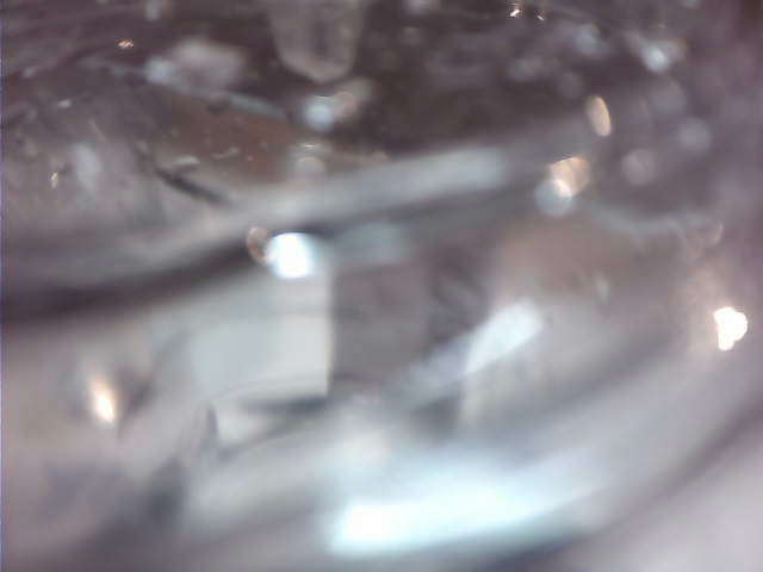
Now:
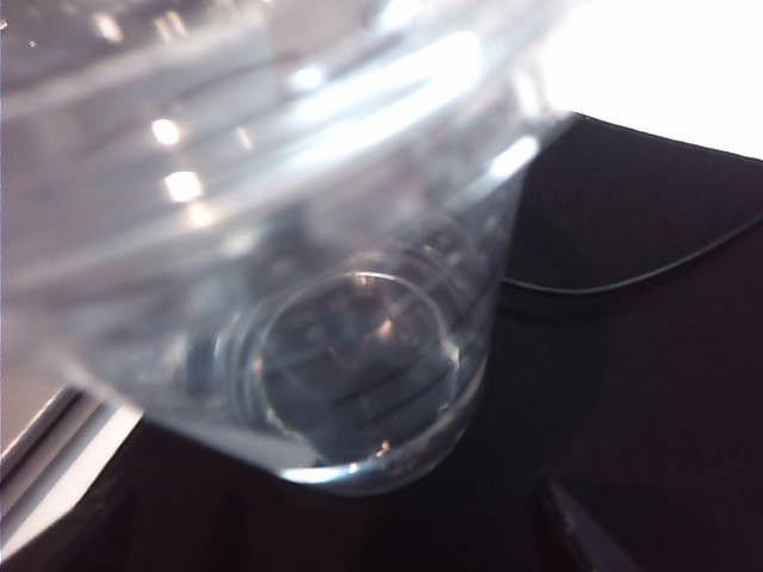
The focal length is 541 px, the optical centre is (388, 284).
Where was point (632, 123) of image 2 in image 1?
out of view
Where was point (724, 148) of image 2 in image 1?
out of view
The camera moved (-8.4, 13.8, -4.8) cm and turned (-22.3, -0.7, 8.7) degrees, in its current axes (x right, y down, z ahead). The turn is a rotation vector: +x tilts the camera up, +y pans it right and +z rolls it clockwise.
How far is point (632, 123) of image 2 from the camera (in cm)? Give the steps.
Same point in image 1: out of view, so can't triangulate
Depth ≈ 18.7 cm
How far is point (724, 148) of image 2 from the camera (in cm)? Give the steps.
Same point in image 1: out of view, so can't triangulate
Depth ≈ 17.5 cm
